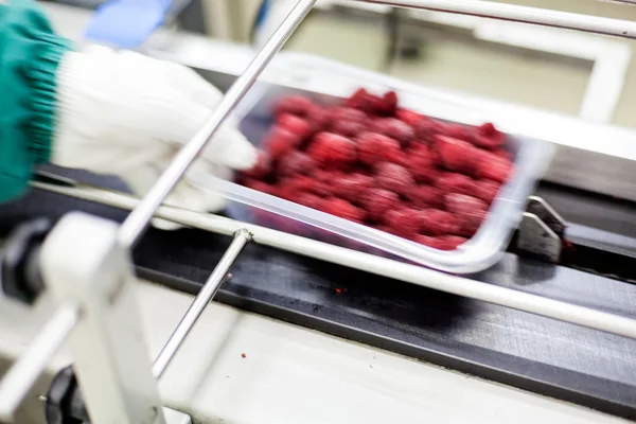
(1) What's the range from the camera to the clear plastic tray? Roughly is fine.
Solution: Around 17 inches
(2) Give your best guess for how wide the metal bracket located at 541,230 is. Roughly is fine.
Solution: Around 1 inch
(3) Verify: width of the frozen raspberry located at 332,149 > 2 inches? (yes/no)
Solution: No
